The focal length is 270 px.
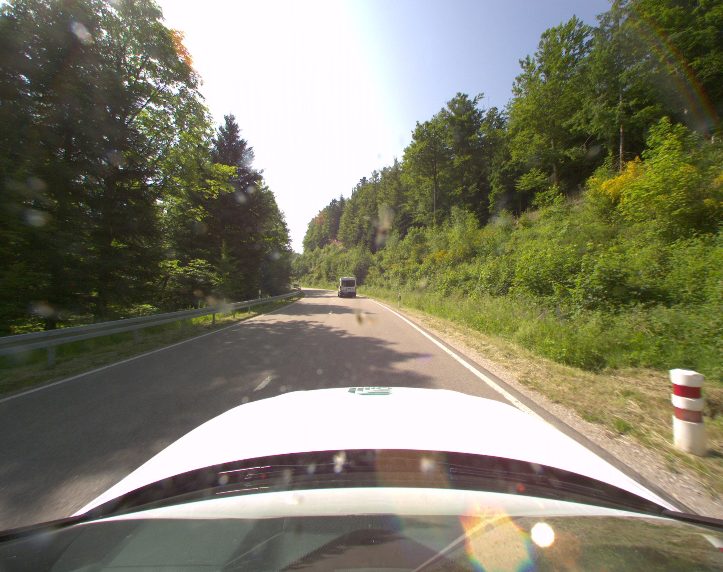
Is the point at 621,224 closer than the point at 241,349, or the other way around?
the point at 241,349

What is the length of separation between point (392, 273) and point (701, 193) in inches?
1254

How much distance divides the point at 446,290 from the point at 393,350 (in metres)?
15.2

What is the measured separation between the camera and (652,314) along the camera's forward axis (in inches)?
227

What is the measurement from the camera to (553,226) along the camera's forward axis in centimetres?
2318

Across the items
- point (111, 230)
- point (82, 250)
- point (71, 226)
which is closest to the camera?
point (82, 250)

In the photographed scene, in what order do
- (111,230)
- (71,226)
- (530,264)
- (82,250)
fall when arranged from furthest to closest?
(71,226)
(111,230)
(82,250)
(530,264)

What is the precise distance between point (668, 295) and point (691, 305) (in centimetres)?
44

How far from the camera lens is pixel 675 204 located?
1167 cm

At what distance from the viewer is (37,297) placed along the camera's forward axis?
31.5 ft

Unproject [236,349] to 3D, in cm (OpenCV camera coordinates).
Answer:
(-331, 164, 691)

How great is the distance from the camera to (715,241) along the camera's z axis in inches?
365

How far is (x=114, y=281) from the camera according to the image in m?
12.0

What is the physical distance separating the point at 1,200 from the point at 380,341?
1424 cm

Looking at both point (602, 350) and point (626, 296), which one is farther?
point (626, 296)

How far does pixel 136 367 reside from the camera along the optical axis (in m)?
5.52

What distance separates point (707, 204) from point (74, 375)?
62.0ft

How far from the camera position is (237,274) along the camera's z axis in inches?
937

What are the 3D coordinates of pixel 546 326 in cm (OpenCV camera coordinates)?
(499, 116, 750)

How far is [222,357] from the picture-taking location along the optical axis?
6.07 metres

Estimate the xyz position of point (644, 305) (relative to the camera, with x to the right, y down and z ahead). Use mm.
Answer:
(7000, 530, 6824)

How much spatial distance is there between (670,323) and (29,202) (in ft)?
56.7

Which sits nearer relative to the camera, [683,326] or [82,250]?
[683,326]
